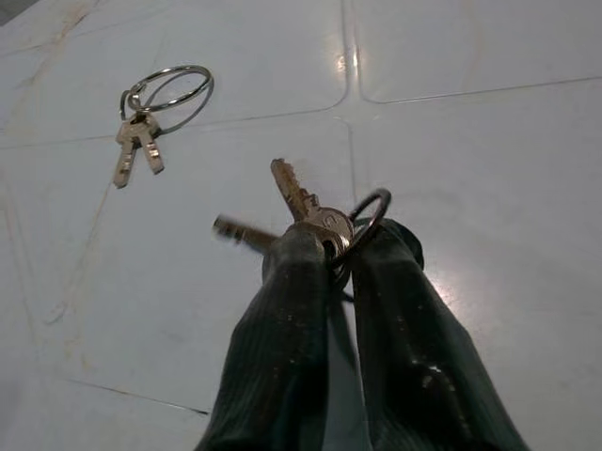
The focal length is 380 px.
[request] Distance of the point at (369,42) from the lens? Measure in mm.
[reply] 157
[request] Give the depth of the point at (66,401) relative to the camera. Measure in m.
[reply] 0.113
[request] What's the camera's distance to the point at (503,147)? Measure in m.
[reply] 0.110
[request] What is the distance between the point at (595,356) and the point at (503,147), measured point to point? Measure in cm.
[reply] 5.9
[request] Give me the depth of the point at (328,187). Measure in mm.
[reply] 122
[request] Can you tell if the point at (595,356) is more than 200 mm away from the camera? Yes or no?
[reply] No
